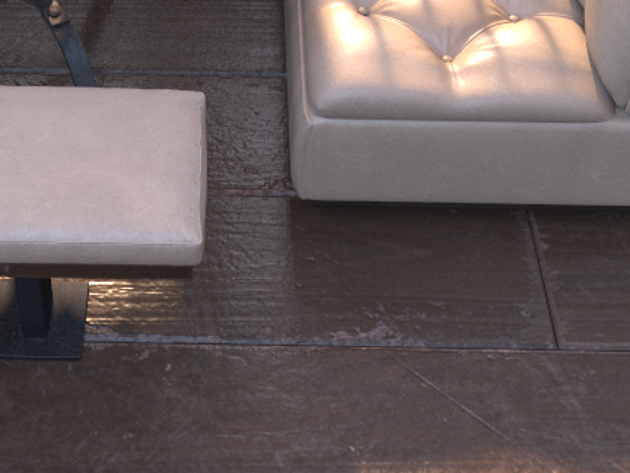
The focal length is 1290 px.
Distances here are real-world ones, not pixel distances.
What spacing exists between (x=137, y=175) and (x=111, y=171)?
0.04 meters

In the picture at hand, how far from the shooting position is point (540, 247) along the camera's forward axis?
229 centimetres

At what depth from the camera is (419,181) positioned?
7.29ft

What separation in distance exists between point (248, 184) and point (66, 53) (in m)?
0.43

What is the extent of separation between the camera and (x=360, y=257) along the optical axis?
225 cm

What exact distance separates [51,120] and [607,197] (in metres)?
0.98

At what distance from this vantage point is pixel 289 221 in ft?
7.51

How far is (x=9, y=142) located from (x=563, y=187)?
3.14 ft

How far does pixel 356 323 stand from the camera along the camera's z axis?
7.07 ft

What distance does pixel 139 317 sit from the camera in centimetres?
213

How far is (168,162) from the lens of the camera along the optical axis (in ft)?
5.97

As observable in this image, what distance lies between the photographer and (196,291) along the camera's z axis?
218 centimetres

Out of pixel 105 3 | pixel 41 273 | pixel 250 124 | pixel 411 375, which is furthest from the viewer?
pixel 105 3

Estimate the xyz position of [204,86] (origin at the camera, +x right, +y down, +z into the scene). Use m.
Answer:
(-0.21, -0.29, 2.51)

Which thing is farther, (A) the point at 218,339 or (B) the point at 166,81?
(B) the point at 166,81

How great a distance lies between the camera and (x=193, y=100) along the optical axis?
1.93m

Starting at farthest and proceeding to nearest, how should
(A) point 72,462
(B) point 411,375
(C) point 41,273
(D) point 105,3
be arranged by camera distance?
1. (D) point 105,3
2. (B) point 411,375
3. (A) point 72,462
4. (C) point 41,273

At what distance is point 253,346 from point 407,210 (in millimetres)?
403

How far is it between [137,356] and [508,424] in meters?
0.58

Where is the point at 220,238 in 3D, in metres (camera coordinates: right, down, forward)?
(-0.16, 0.00, 2.25)

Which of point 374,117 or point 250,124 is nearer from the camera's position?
point 374,117

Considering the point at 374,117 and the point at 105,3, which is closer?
the point at 374,117

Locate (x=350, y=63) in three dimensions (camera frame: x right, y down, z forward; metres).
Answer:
(0.06, -0.28, 2.10)
